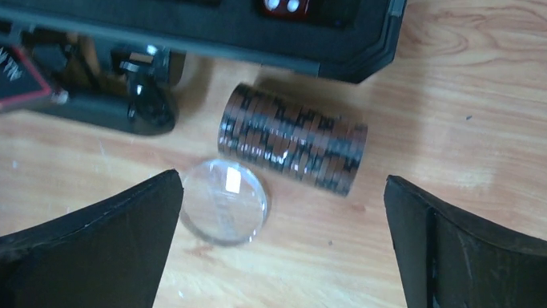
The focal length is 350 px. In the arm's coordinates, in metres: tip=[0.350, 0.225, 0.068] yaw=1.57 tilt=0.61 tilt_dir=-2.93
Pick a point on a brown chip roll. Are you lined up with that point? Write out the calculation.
Brown chip roll: pixel (278, 135)
Going straight down, the gripper lands at: (290, 162)
Gap right in the image ≈ -0.006 m
Gap up in the image ≈ 0.013 m
Image right, in the arm's axes = (cos(yaw), sin(yaw)) = (cos(1.57), sin(1.57)) = (0.001, 1.000)
Image up, in the arm's axes = (-sin(yaw), cos(yaw)) = (-1.000, 0.001)
Move = gap right × image right + gap up × image up = -0.006 × (0.001, 1.000) + 0.013 × (-1.000, 0.001) = (-0.013, -0.006) m
Goal = tip + move = (0.350, 0.225) + (-0.013, -0.006) = (0.337, 0.219) m
Length of the move = √((-0.013)² + (-0.006)²) = 0.014 m
Lined up (within 0.02 m)? 0.014 < 0.02, so yes
